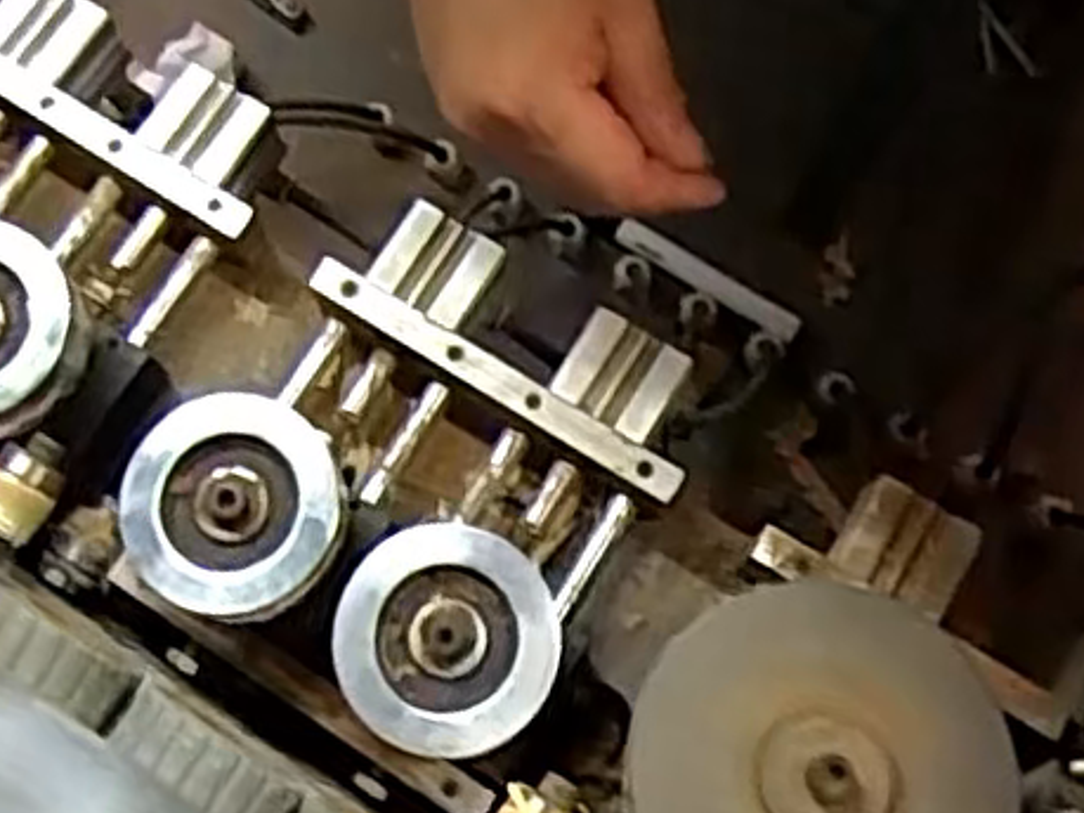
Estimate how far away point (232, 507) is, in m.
0.474
